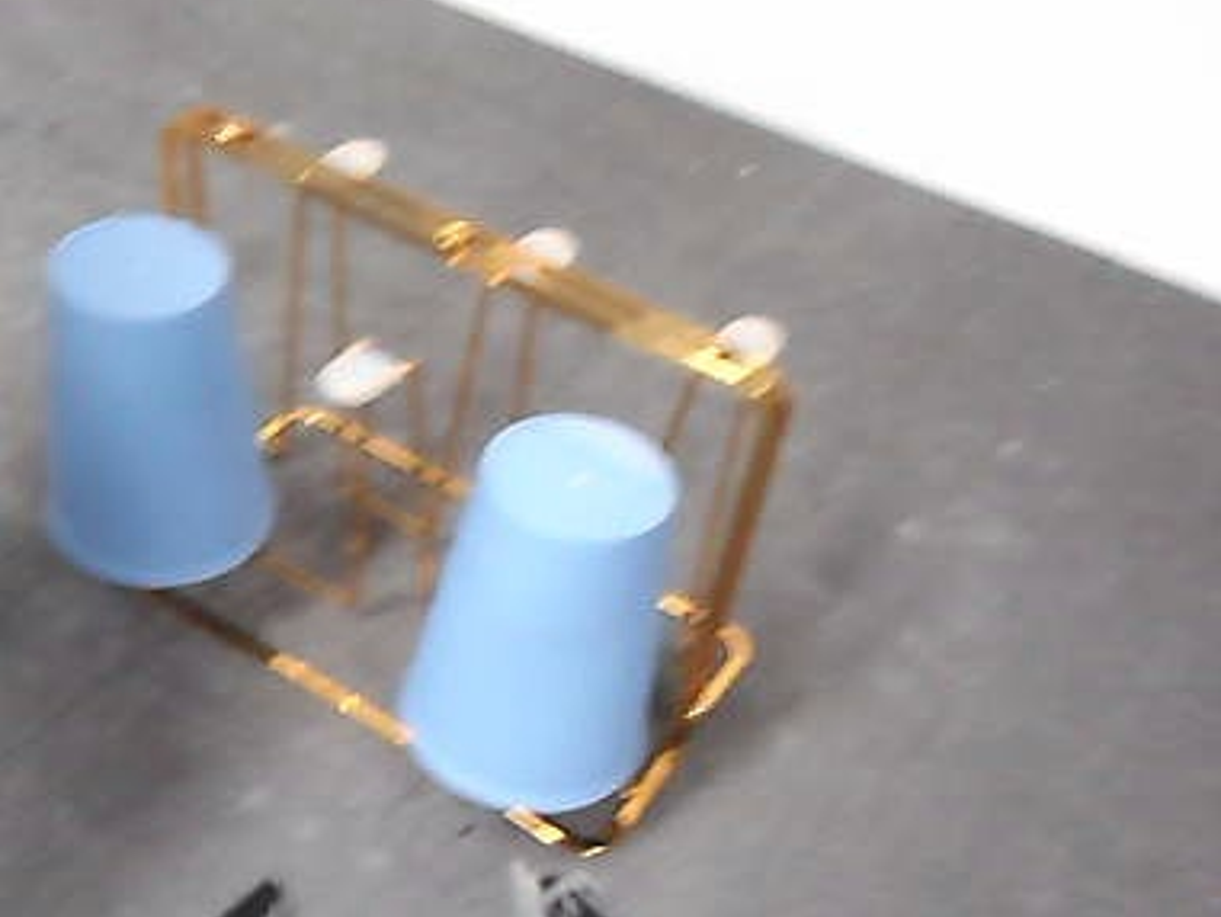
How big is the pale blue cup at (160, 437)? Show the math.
Physical span ~ 12.3 cm
Edges: (160, 216), (160, 585)
Apparent span = 585 - 216 = 369 px
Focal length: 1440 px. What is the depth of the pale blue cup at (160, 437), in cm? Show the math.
Distance = focal length * physical span / apparent span = 1440 * 12.3 / 369 = 48.0 cm
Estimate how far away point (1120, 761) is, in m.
0.54
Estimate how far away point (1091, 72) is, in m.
0.72
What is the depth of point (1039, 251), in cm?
76.1
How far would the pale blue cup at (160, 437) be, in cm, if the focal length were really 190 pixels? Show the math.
Distance = focal length * physical span / apparent span = 190 * 12.3 / 369 = 6.3 cm
